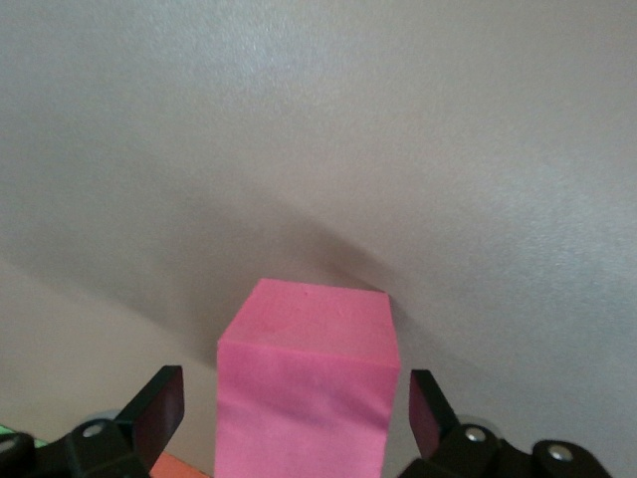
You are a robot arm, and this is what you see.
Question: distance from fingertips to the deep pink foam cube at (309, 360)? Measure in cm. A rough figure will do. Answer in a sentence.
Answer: The distance from the fingertips to the deep pink foam cube at (309, 360) is 5 cm.

